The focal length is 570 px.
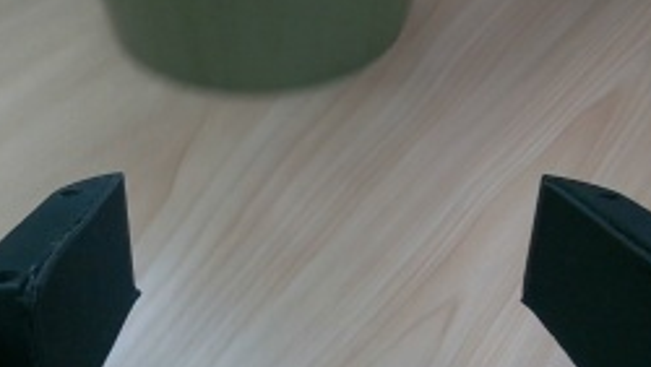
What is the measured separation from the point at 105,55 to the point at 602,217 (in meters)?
0.263

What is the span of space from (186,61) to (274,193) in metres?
0.081

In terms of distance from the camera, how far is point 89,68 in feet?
0.910

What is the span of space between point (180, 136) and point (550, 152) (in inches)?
6.29

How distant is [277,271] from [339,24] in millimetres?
115

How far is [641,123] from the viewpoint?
262 mm

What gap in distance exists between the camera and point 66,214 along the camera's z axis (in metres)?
0.077

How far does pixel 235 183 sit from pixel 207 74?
6.2cm

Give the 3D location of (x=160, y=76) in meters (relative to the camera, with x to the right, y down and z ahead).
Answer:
(-0.082, -0.053, 0.273)

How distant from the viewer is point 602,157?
248mm

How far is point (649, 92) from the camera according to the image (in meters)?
0.277

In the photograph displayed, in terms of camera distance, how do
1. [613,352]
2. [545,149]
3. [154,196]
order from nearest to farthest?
[613,352] → [154,196] → [545,149]

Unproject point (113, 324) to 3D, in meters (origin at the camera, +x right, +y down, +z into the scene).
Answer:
(-0.033, 0.022, 0.084)

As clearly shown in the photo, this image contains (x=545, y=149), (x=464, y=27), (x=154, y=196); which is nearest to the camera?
(x=154, y=196)

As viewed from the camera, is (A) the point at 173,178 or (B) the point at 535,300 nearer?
(B) the point at 535,300

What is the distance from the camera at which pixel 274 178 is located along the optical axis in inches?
9.13

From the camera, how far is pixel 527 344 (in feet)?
0.620

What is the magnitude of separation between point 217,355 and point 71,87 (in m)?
0.161

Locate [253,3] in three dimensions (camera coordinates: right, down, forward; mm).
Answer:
(-30, -73, 230)

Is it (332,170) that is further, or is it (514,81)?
(514,81)

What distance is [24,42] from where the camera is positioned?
0.291 metres

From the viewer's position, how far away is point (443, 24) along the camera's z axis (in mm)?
310

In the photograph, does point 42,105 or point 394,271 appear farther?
point 42,105
